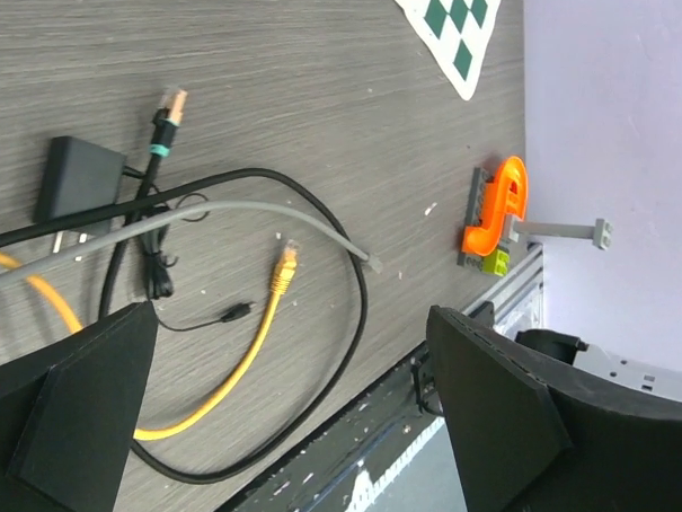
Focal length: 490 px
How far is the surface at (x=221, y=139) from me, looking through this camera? 341 mm.
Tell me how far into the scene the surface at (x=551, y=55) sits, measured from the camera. 732 mm.
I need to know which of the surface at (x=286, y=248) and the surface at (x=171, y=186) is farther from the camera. The surface at (x=286, y=248).
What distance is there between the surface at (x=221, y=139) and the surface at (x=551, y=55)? 592 mm.
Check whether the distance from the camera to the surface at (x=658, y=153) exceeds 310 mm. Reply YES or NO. YES.
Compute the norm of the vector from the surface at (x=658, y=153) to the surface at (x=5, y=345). 786 mm.
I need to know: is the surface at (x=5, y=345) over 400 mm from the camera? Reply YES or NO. NO.
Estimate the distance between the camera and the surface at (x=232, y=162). 350 mm.
